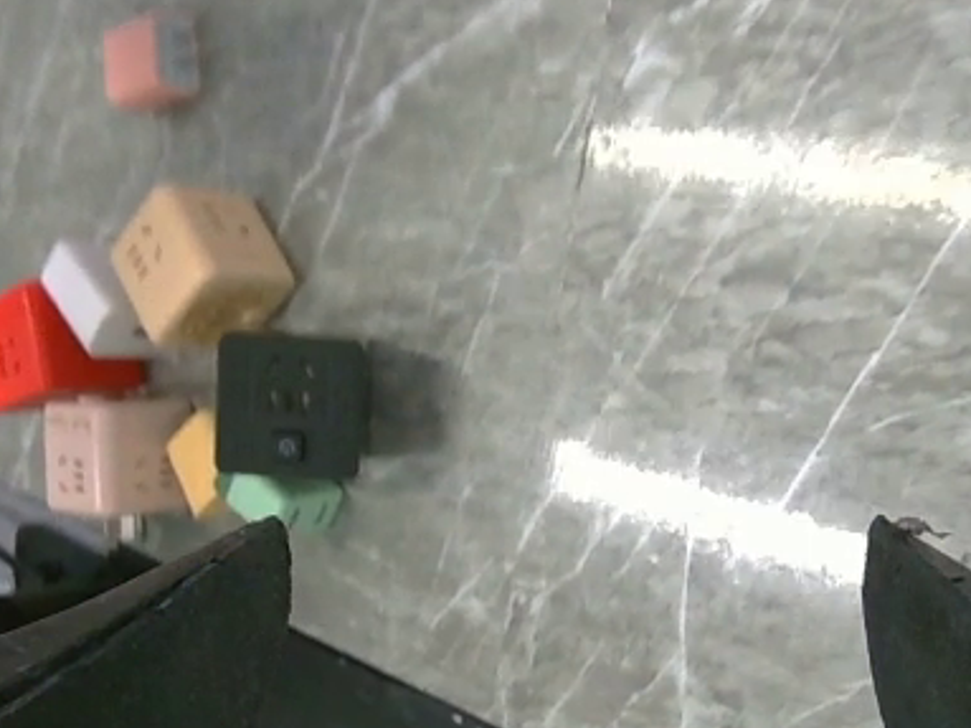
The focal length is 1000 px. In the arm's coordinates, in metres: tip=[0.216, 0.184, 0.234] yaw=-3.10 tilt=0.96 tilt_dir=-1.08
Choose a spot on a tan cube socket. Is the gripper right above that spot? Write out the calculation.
Tan cube socket: pixel (199, 265)
Spot straight below the gripper: (946, 455)
Error right in the image ≈ -0.311 m
Error up in the image ≈ 0.078 m
Image right, in the arm's axes = (cos(yaw), sin(yaw)) = (cos(-3.10), sin(-3.10)) = (-0.999, -0.042)
Image up, in the arm's axes = (-sin(yaw), cos(yaw)) = (0.042, -0.999)
Move = error right × image right + error up × image up = -0.311 × (-0.999, -0.042) + 0.078 × (0.042, -0.999) = (0.314, -0.065) m
Goal = tip + move = (0.216, 0.184) + (0.314, -0.065) = (0.530, 0.119) m
Distance to move = √(0.314² + (-0.065)²) = 0.321 m
Lined up (within 0.02 m)? 0.321 ≥ 0.02, so no
